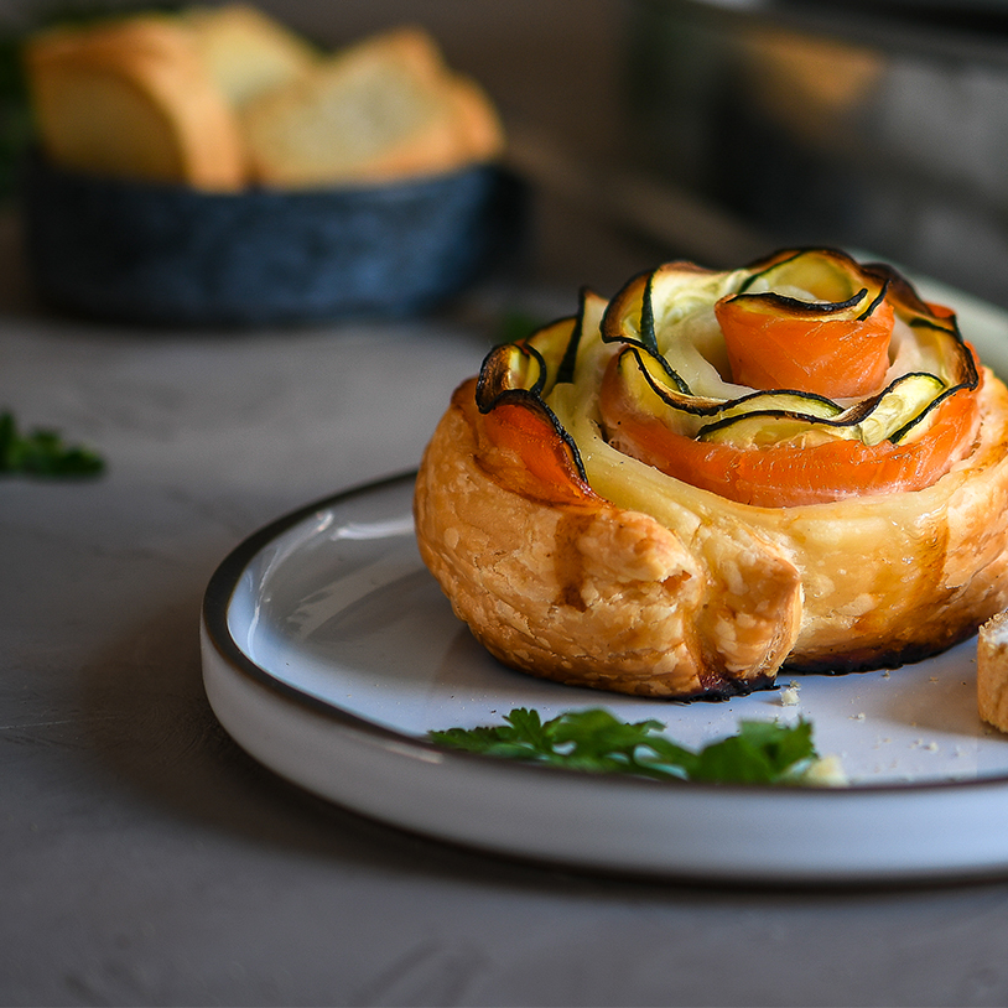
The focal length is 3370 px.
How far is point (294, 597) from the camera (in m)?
0.54
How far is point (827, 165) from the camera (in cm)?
77.1
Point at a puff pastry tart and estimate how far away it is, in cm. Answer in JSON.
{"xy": [729, 483], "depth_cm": 51.6}
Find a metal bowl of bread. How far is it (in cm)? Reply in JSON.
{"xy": [255, 172], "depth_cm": 76.9}
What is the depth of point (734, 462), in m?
0.52
